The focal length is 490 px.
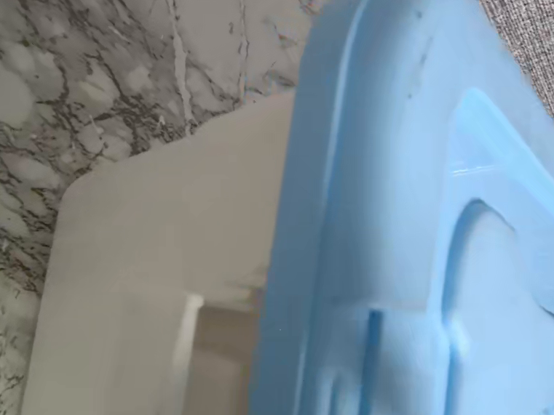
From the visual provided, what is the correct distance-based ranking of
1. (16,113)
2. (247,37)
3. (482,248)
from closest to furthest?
1. (482,248)
2. (16,113)
3. (247,37)

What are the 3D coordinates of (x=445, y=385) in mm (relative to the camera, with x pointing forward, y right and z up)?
(119, 42, -42)

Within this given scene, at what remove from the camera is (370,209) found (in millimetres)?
95

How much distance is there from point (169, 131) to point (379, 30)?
18.7 cm

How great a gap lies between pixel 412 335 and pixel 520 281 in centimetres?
8.7

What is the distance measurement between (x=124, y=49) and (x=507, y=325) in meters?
0.210

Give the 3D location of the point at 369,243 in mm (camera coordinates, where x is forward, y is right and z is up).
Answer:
(94, 18, -7)

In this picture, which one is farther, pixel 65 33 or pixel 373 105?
pixel 65 33

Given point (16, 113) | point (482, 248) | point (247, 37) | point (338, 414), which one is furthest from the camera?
point (247, 37)

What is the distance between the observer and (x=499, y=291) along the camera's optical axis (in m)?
0.150

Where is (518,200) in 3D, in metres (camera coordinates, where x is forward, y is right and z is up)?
(0.169, 0.083, 0.001)

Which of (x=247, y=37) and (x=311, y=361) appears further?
(x=247, y=37)

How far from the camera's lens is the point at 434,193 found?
108mm

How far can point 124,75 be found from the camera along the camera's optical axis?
0.252 meters

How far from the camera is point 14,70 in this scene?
212 millimetres

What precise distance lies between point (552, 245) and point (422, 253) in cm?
13.1

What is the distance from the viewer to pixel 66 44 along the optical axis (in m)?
0.230

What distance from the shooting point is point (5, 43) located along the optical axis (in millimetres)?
210

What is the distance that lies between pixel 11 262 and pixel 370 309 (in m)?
0.175

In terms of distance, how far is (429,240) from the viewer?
0.348ft

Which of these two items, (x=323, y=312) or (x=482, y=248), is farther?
(x=482, y=248)

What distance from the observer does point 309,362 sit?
8.7 cm

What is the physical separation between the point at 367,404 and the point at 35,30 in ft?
0.682
